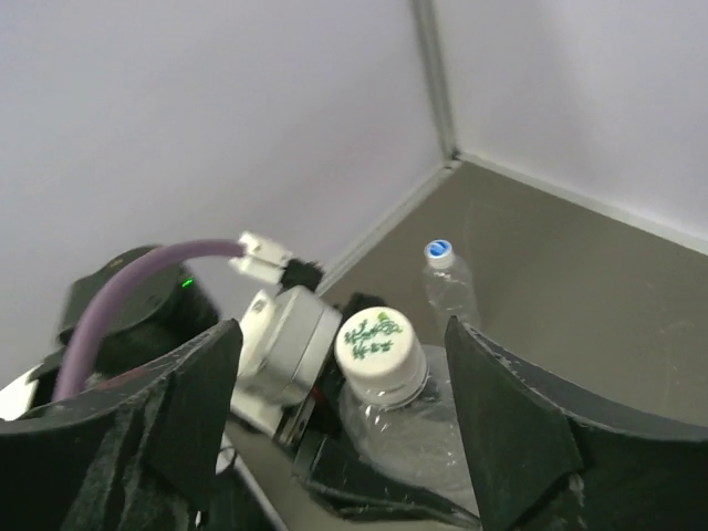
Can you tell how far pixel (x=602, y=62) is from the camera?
About 60.6 centimetres.
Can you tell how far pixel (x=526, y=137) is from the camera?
About 80.6 centimetres.
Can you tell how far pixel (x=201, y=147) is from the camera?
About 63.2 centimetres.
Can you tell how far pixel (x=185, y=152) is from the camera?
About 62.0 centimetres.
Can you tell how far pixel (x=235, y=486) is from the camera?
About 52.9 centimetres.
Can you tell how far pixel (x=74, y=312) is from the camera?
About 21.7 centimetres.
